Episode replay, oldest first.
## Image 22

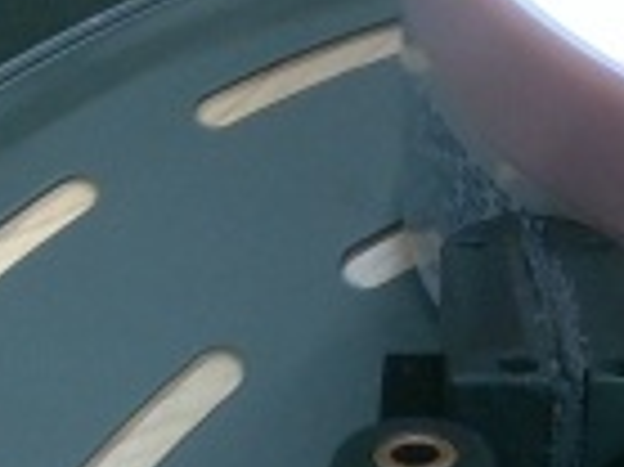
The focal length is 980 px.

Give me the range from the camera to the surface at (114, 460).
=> Depth: 14.2 cm.
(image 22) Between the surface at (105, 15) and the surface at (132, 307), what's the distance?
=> 5.8 cm
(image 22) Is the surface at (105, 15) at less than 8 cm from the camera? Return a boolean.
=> false
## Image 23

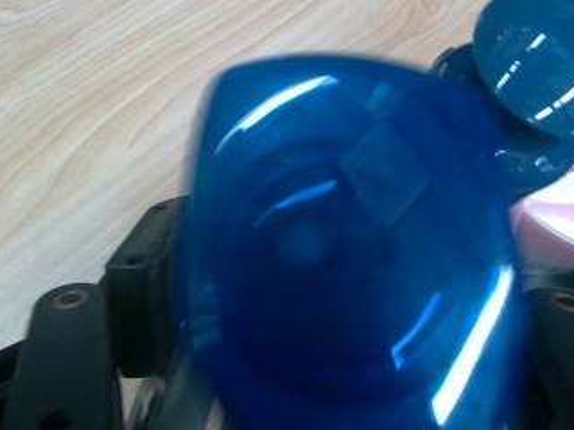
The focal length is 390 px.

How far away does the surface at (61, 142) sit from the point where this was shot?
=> About 21.0 cm.
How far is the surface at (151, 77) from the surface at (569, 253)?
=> About 22.3 cm, straight-line.
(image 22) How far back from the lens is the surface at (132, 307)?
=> About 15.4 cm from the camera.
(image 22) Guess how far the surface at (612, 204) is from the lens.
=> Depth: 8.6 cm.
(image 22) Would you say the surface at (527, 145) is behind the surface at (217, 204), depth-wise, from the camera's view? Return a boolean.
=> false
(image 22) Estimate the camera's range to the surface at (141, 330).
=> Approximately 15.2 cm.
